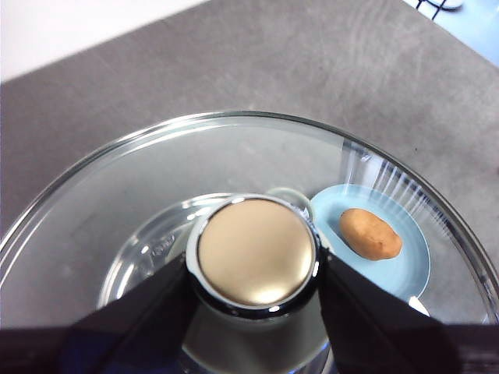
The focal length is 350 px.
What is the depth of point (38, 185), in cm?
51.1
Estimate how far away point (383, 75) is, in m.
0.739
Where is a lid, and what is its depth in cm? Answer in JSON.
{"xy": [113, 220], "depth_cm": 48.4}
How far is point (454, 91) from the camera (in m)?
0.748
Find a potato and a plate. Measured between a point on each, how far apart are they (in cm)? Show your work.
Potato: pixel (368, 234), depth ≈ 49.5 cm
Plate: pixel (402, 276), depth ≈ 52.6 cm
Gap in the image plane ≈ 8.9 cm
Depth gap = 52.6 - 49.5 = 3.1 cm
Straight-line distance = √(gap in the image plane² + depth gap²) = √(8.9² + 3.1²) = 9.4 cm
